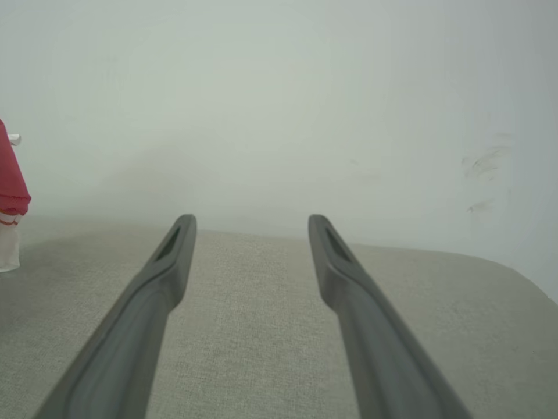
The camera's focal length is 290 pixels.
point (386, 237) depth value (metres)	0.63
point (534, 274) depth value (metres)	0.65
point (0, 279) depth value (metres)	0.32
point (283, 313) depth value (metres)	0.32
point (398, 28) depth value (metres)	0.48
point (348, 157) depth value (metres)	0.57
